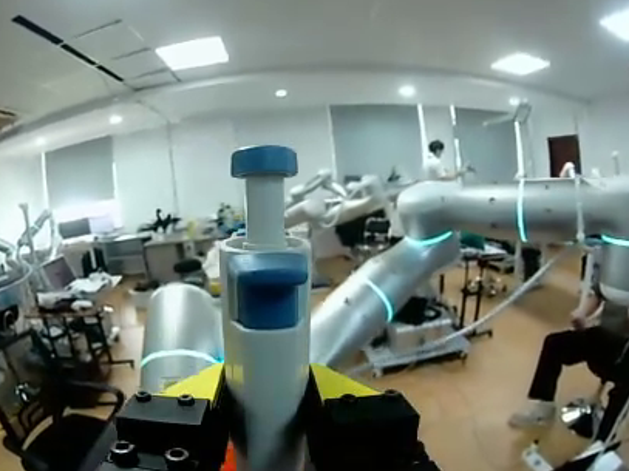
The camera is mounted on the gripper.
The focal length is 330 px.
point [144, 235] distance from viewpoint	4.05 m
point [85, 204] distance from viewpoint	4.75 m
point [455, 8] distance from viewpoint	2.03 m
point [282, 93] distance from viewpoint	4.16 m
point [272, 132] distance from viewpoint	5.04 m
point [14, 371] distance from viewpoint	1.56 m
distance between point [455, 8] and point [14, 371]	4.55 m
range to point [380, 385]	1.96 m
